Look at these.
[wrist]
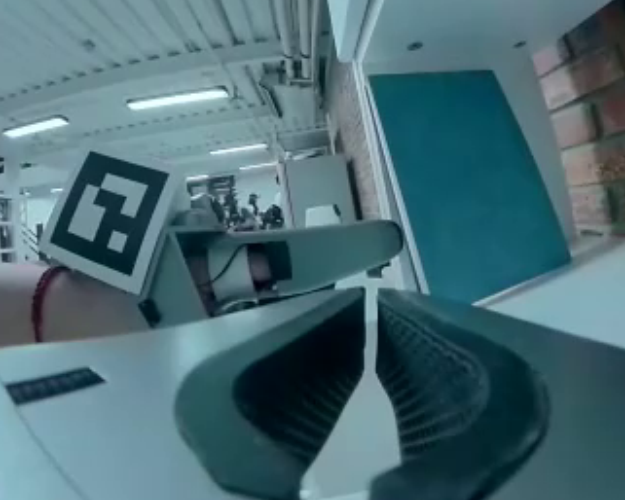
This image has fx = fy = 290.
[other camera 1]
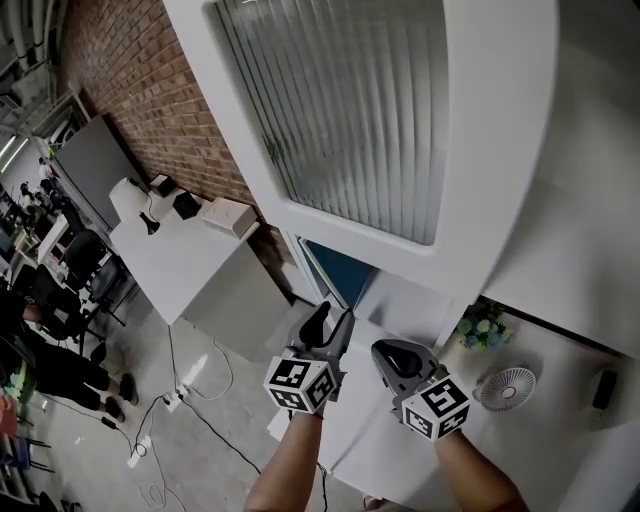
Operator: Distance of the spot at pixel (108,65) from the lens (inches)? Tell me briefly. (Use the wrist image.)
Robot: Around 98.0 in.
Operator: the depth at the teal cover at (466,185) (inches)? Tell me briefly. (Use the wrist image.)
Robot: Looks like 8.4 in.
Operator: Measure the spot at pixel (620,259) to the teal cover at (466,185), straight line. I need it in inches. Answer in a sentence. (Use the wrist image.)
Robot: It comes to 5.9 in.
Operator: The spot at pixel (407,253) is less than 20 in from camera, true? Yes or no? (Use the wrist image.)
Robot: yes
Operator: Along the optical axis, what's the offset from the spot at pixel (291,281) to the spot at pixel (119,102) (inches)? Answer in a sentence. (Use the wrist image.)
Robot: The spot at pixel (119,102) is farther by 113.6 in.
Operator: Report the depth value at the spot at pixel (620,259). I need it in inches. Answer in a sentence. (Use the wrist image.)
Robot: It's about 6.7 in away.
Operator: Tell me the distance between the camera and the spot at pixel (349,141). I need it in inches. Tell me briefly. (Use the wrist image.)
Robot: Depth: 84.7 in.
